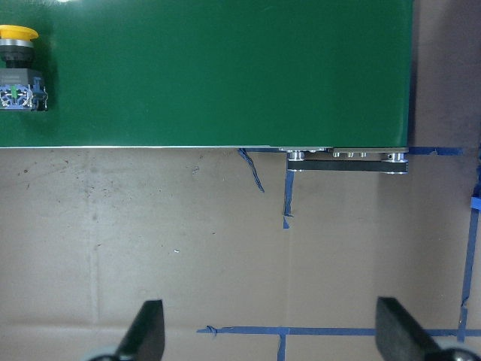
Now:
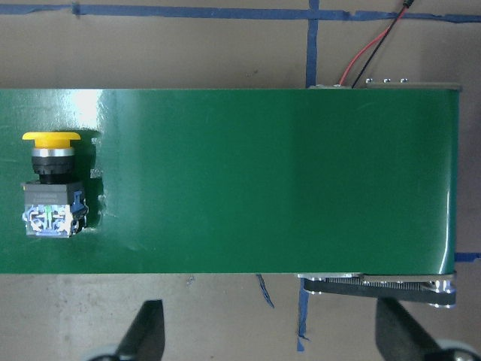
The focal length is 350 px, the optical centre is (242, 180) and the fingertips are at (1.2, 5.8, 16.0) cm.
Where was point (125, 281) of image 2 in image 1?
[141, 171]
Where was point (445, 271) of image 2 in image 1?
[399, 145]
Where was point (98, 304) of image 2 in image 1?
[119, 190]
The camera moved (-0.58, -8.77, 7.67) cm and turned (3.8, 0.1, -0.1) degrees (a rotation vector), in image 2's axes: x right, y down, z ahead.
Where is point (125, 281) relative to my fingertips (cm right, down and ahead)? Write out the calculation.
Match in image 1: (141, 171)
Lens distortion: small
With the camera's turn undone = (141, 171) rotated by (-3.8, -0.1, 0.1) degrees = (140, 194)
Parallax in y = 194 - 281 = -87 px
Pixels from centre = 194 - 180 = 14 px
Depth = (focal length × move down - pixels from centre × move ahead) / parallax = (350 × (-8.77) - 14 × 7.67) / (-87) = (-3069.5 - 107.38) / (-87) = -3176.88 / (-87) = 36.5 cm
Right of the camera = (x - centre x) × depth / focal length = (125 - 242) × 36.5 / 350 = -12.2 cm
Down from the camera = (y - centre y) × depth / focal length = (281 - 180) × 36.5 / 350 = 10.5 cm
From the fingertips = (right, down, depth) - fingertips = (-12.2, 10.5, 36.5) - (1.2, 5.8, 16.0) = (-13.4, 4.7, 20.5) cm
Would closing now pinch that exact spot? no
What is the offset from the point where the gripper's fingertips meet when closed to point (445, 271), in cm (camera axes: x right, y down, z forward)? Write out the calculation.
Match in image 1: (399, 145)
Lens distortion: small
With the camera's turn undone = (399, 145) rotated by (-3.8, -0.1, 0.1) degrees = (398, 169)
Parallax in y = 169 - 271 = -102 px
Pixels from centre = 169 - 180 = -11 px
Depth = (focal length × move down - pixels from centre × move ahead) / parallax = (350 × (-8.77) - (-11) × 7.67) / (-102) = (-3069.5 - (-84.37)) / (-102) = -2985.13 / (-102) = 29.3 cm
Right of the camera = (x - centre x) × depth / focal length = (445 - 242) × 29.3 / 350 = 17.0 cm
Down from the camera = (y - centre y) × depth / focal length = (271 - 180) × 29.3 / 350 = 7.6 cm
From the fingertips = (right, down, depth) - fingertips = (17.0, 7.6, 29.3) - (1.2, 5.8, 16.0) = (15.8, 1.8, 13.3) cm
Would closing now pinch that exact spot? no
